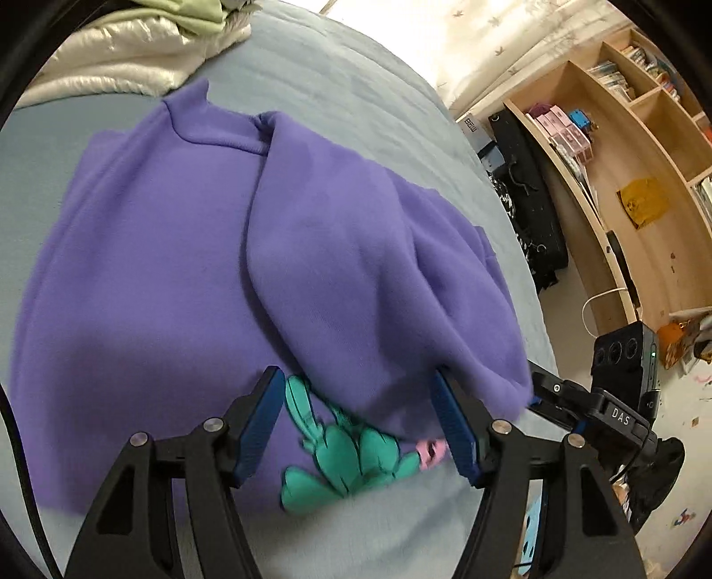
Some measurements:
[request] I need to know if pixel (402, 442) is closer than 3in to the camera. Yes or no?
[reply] no
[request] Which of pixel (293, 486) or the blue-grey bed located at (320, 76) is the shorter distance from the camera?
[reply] Pixel (293, 486) is in front.
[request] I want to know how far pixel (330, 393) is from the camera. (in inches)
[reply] That's 5.4in.
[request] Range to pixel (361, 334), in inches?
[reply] The camera is 5.4in from pixel (361, 334).
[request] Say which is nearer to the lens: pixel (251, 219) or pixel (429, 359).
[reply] Pixel (429, 359) is nearer the lens.
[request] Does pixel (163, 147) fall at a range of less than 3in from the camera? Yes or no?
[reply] no
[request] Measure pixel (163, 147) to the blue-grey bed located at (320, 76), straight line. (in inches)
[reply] I'd say 14.3in.
